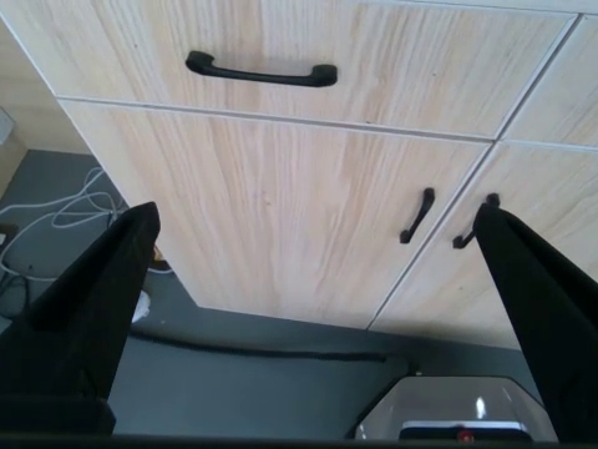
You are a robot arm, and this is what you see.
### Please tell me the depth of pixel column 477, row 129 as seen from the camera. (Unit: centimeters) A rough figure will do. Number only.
38

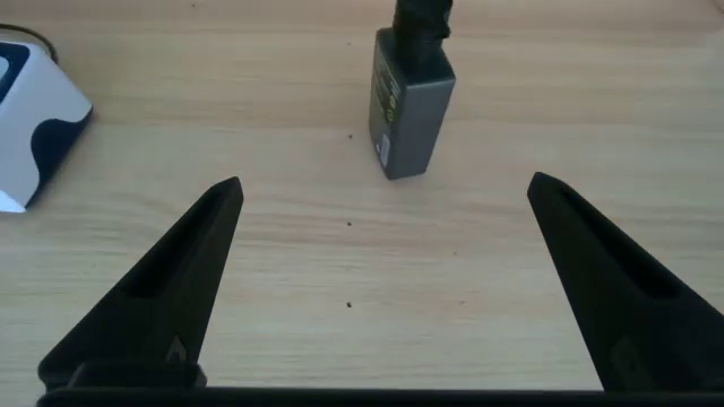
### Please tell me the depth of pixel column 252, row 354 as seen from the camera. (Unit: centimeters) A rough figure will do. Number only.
23

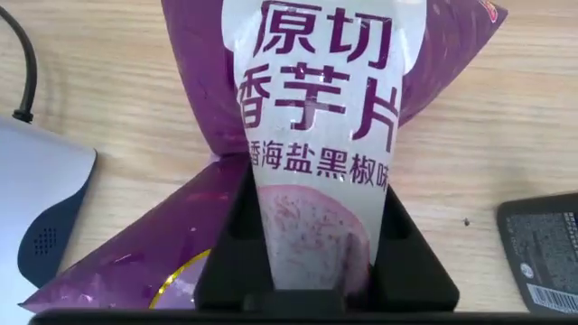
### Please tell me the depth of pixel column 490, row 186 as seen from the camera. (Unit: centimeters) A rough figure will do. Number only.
17

